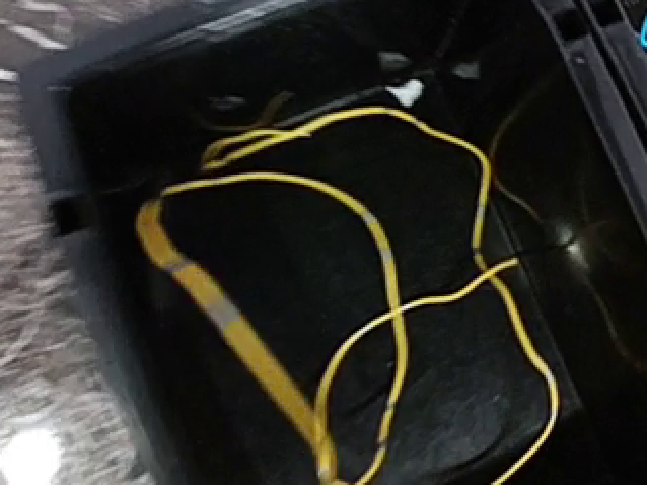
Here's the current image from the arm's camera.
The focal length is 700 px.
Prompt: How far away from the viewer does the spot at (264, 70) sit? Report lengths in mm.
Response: 163 mm

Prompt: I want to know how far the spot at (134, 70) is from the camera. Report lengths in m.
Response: 0.136 m

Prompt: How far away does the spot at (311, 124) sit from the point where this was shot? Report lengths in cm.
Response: 21.0 cm

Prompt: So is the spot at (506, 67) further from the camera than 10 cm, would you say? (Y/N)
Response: Y

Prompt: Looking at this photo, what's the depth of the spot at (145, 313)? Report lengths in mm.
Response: 140 mm

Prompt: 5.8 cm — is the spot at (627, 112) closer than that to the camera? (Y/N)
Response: N

